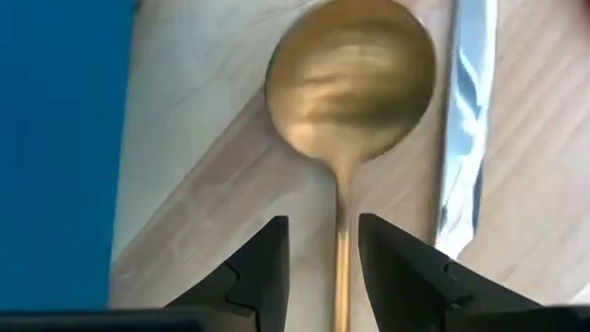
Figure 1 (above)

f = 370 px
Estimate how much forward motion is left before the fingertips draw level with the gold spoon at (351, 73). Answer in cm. about 1.4 cm
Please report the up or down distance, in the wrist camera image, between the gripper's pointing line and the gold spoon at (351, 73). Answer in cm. up: 4.3 cm
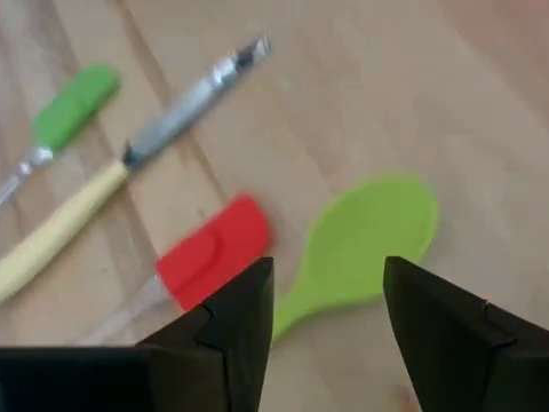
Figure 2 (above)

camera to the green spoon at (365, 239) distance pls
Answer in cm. about 15.0 cm
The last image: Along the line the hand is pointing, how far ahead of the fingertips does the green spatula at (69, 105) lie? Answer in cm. about 14.4 cm
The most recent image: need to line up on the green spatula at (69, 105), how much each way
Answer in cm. left: 15.4 cm, up: 3.4 cm
